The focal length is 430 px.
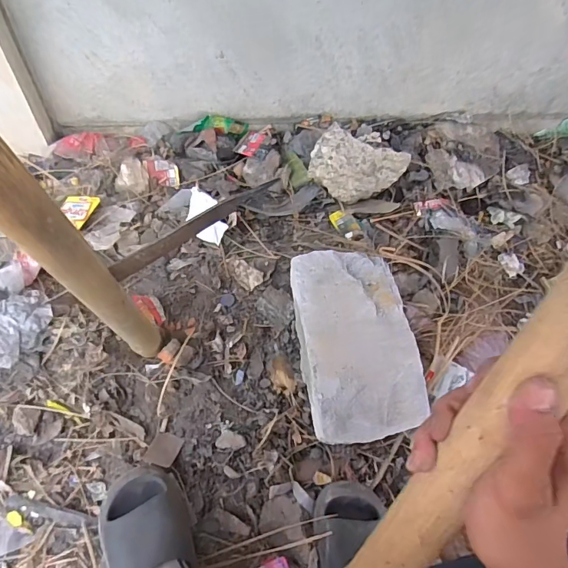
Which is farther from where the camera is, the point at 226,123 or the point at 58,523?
the point at 226,123

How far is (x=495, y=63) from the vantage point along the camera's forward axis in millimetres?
1048

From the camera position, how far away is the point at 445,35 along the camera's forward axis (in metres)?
0.976

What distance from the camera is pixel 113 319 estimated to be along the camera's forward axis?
0.617m

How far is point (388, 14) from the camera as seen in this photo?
924mm

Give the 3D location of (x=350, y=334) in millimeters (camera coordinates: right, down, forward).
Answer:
(118, 89, 769)

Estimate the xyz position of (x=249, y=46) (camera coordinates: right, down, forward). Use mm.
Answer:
(-76, -525, 959)

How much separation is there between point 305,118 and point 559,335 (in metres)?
1.012

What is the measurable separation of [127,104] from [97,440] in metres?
0.769

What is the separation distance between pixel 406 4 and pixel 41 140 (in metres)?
0.861

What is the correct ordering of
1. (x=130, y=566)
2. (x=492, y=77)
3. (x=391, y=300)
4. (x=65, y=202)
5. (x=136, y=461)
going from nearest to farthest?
(x=130, y=566)
(x=136, y=461)
(x=391, y=300)
(x=65, y=202)
(x=492, y=77)

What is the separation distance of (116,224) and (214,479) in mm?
558

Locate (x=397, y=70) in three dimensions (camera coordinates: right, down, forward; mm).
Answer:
(272, -514, 1042)

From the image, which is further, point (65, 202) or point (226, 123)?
point (226, 123)

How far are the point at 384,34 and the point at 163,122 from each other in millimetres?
557

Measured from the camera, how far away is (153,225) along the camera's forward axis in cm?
98.1

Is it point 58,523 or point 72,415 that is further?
point 72,415

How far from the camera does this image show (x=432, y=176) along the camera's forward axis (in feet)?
3.553

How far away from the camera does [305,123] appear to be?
112.3 cm

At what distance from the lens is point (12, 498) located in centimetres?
66.9

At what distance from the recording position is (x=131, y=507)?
64.9 centimetres

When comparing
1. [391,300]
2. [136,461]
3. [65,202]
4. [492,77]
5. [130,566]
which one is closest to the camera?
[130,566]

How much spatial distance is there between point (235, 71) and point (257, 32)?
101 mm
